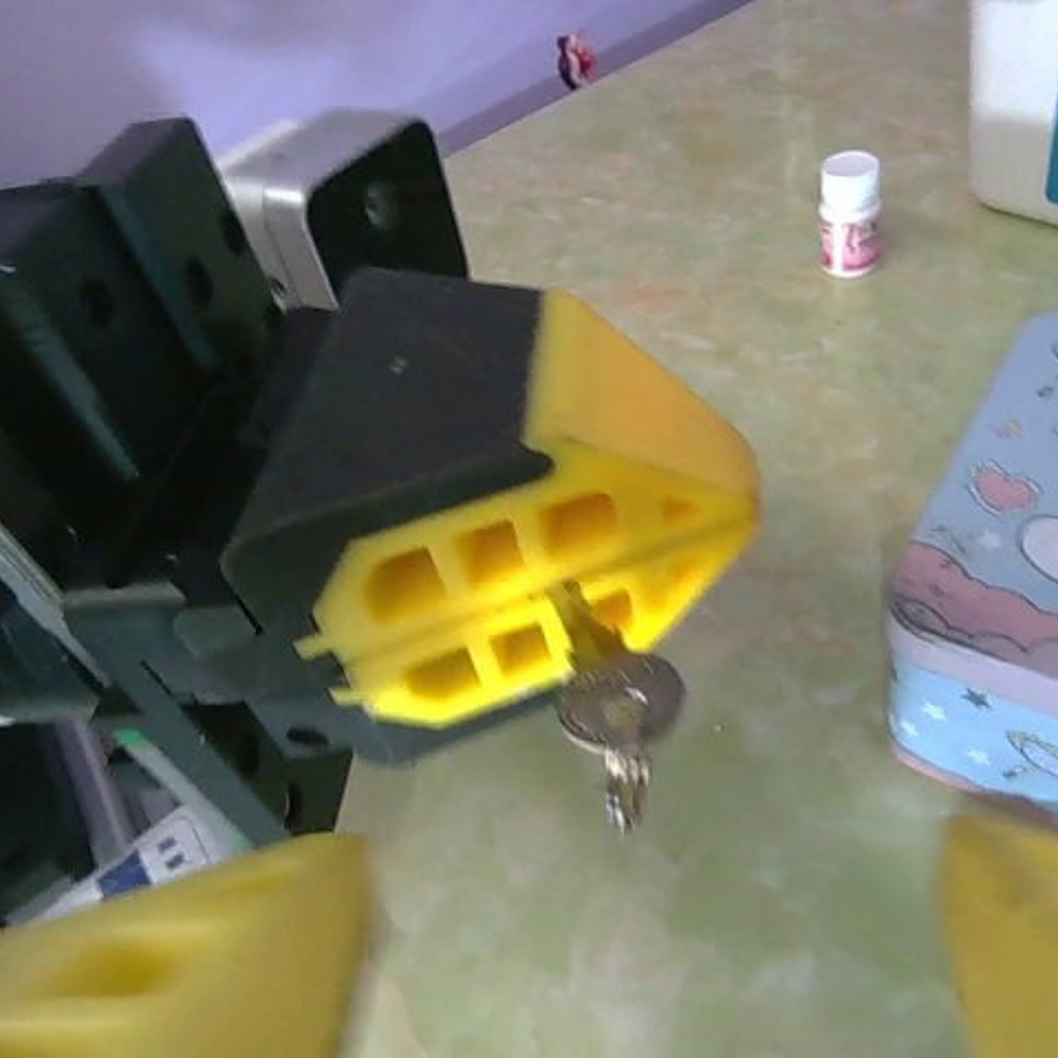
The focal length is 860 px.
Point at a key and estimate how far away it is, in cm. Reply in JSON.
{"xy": [620, 699], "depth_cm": 10.5}
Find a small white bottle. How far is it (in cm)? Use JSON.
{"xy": [849, 177], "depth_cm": 37.9}
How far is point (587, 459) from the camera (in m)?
0.104
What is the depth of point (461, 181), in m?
0.568
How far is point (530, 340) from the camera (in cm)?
11.6
